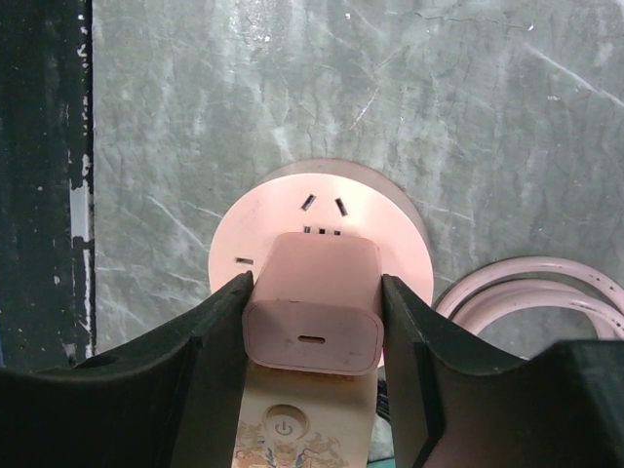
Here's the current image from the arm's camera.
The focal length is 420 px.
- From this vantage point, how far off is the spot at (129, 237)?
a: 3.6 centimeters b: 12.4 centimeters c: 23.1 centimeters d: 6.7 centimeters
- c
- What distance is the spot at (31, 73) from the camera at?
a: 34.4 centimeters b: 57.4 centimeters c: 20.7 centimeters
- c
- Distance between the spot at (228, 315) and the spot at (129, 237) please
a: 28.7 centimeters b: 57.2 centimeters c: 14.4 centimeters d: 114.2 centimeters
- c
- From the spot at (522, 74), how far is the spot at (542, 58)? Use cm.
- 1.0 centimeters
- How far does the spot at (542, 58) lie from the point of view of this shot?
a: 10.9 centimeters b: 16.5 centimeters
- b
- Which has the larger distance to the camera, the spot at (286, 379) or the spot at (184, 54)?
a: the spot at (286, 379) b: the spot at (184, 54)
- b
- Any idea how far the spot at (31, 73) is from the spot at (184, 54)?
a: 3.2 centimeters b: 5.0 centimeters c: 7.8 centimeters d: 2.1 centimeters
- c
